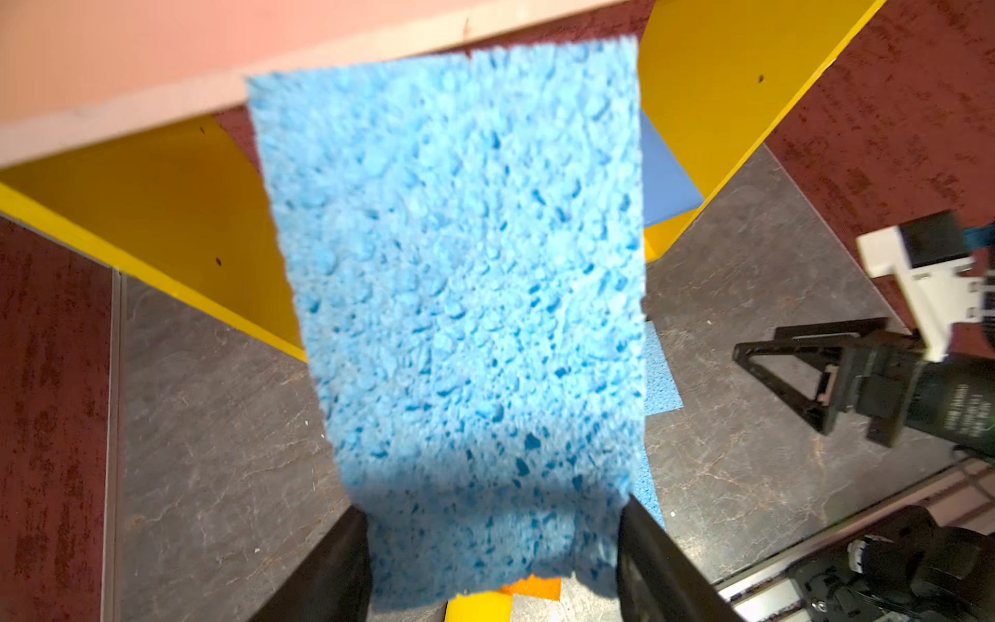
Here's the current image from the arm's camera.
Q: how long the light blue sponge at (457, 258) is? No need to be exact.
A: It comes to about 11 cm.
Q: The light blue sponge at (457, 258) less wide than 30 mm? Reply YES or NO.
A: NO
